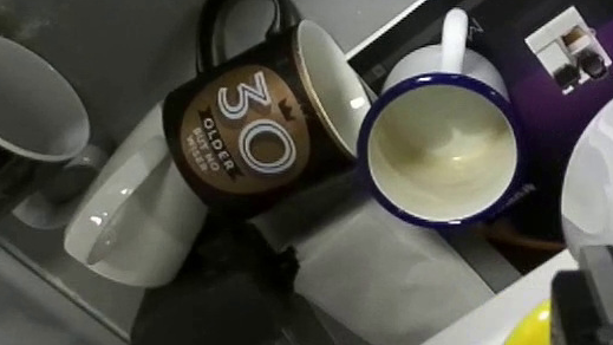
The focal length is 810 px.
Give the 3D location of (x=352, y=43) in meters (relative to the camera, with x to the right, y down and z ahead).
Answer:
(0.029, -0.079, 0.501)

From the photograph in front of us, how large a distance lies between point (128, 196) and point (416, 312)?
20.8cm

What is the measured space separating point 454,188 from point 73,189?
252 millimetres

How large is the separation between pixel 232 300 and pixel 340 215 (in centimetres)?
8.7

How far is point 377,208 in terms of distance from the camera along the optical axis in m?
0.52

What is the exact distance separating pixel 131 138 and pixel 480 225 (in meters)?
0.23

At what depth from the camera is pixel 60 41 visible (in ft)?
1.75

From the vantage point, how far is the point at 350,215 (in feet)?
1.73

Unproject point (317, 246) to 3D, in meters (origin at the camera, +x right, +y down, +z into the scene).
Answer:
(0.008, 0.049, 0.540)

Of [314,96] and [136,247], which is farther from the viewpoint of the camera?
[136,247]

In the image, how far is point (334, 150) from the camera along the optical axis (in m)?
0.44

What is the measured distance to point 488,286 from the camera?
55.2 centimetres

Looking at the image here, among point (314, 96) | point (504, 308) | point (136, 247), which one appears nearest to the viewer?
point (504, 308)

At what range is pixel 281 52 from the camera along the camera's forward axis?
1.451ft

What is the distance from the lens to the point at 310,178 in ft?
1.50

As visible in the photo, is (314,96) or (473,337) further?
(314,96)

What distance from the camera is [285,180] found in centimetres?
45.5

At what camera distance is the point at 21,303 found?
610mm

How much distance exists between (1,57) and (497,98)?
29.4cm

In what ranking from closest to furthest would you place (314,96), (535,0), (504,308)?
(504,308) < (314,96) < (535,0)

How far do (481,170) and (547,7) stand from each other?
0.345 ft

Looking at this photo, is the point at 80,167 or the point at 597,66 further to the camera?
the point at 80,167

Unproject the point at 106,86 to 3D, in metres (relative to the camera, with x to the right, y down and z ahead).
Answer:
(-0.120, -0.053, 0.541)
